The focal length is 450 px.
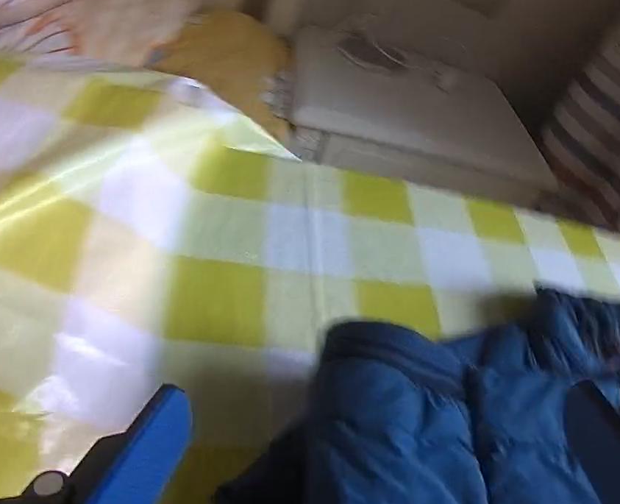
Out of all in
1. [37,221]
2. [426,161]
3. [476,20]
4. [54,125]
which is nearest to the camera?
[37,221]

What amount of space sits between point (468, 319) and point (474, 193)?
542 millimetres

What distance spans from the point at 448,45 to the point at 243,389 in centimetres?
98.3

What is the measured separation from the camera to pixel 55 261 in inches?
8.22

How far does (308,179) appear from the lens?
37.3 cm

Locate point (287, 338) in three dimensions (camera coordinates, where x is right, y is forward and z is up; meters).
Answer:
(-0.015, 0.275, -0.053)

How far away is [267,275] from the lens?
11.82 inches

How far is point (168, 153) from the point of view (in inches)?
11.45

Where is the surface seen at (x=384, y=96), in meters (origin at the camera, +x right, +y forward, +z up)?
(0.137, 0.832, 0.301)

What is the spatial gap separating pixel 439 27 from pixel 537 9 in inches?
10.03

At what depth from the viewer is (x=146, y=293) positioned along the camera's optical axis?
25.0cm

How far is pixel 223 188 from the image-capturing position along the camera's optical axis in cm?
33.8

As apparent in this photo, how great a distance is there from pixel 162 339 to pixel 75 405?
72 mm

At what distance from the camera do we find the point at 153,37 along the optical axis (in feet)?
2.149

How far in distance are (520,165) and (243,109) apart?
21.46 inches

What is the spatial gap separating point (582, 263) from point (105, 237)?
43.9 cm

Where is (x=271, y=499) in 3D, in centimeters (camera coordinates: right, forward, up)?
(-2.2, 19.5, -11.9)

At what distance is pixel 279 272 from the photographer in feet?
0.998

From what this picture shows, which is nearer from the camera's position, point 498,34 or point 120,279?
point 120,279

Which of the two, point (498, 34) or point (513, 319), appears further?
point (498, 34)

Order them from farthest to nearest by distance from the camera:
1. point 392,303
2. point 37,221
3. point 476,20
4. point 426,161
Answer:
point 476,20, point 426,161, point 392,303, point 37,221

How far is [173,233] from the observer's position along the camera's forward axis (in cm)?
28.7

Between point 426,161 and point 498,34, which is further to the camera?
point 498,34
